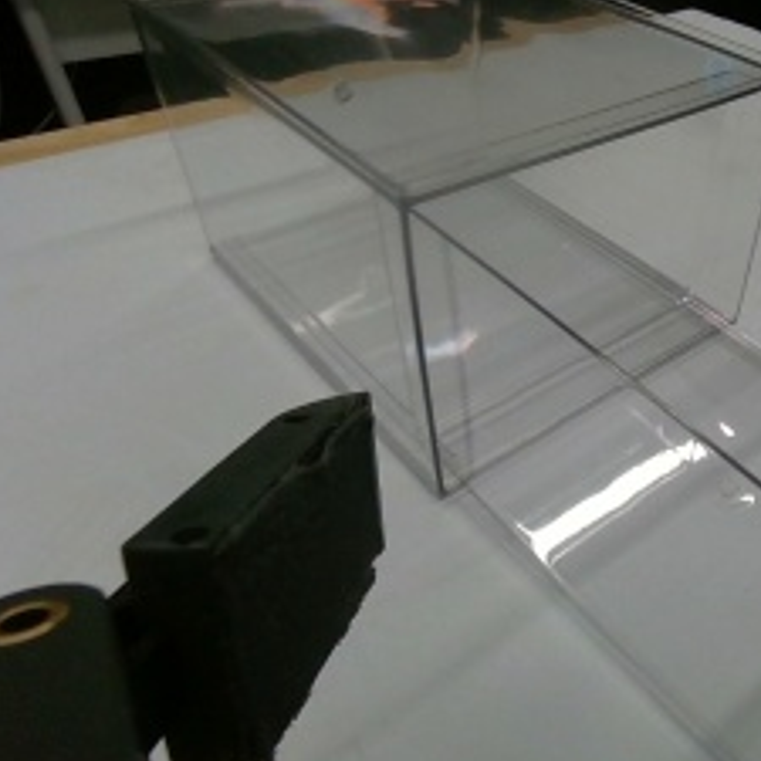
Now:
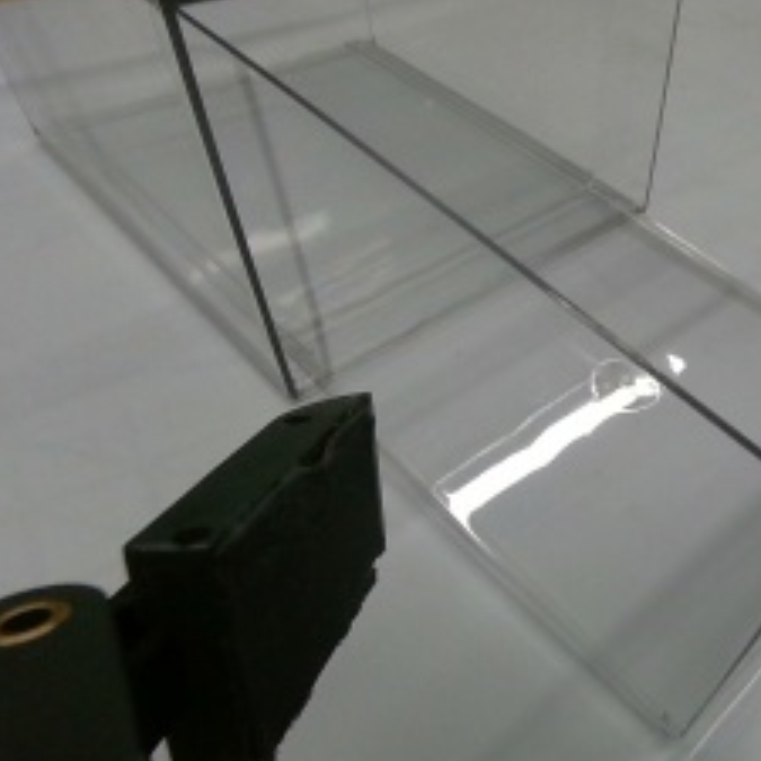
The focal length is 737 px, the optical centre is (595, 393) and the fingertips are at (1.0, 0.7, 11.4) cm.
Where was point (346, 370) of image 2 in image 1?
[485, 469]
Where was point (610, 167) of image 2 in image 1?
[705, 282]
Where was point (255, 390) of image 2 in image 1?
[405, 484]
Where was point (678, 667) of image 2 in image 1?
out of view
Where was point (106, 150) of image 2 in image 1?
[269, 264]
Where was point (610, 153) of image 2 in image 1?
[706, 270]
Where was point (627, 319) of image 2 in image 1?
[723, 426]
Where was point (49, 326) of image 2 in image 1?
[228, 422]
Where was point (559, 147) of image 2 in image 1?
[658, 263]
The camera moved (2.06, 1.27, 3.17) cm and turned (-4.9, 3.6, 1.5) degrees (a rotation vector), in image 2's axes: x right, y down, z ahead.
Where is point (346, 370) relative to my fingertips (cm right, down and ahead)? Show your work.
In image 1: (485, 469)
Lens distortion: small
Corrected for the turn = (485, 469) rotated by (4.9, -3.6, -1.5) degrees = (439, 410)
Disparity in x = 439 - 346 = 93 px
Pixels from centre = 439 - 595 = -156 px
Depth = (focal length · move right - pixels from centre · move ahead) / disparity = (737 · 2.06 - (-156) · 3.17) / 93 = (1518.22 - (-494.52)) / 93 = 2012.74 / 93 = 21.6 cm
Right of the camera = (x - centre x) · depth / focal length = (346 - 595) · 21.6 / 737 = -7.3 cm
Down from the camera = (y - centre y) · depth / focal length = (370 - 393) · 21.6 / 737 = -0.7 cm
Offset = (right, down, depth) - fingertips = (-7.3, -0.7, 21.6) - (1.0, 0.7, 11.4) = (-8.3, -1.4, 10.2) cm
Between the fingers? no
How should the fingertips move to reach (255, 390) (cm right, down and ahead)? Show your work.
In image 1: (405, 484)
Lens distortion: small
Corrected for the turn = (405, 484) rotated by (4.9, -3.6, -1.5) degrees = (358, 427)
Disparity in x = 358 - 255 = 103 px
Pixels from centre = 358 - 595 = -237 px
Depth = (focal length · move right - pixels from centre · move ahead) / disparity = (737 · 2.06 - (-237) · 3.17) / 103 = (1518.22 - (-751.29)) / 103 = 2269.51 / 103 = 22.0 cm
Right of the camera = (x - centre x) · depth / focal length = (255 - 595) · 22.0 / 737 = -10.1 cm
Down from the camera = (y - centre y) · depth / focal length = (390 - 393) · 22.0 / 737 = -0.1 cm
Offset = (right, down, depth) - fingertips = (-10.1, -0.1, 22.0) - (1.0, 0.7, 11.4) = (-11.1, -0.8, 10.6) cm
Between the fingers? no
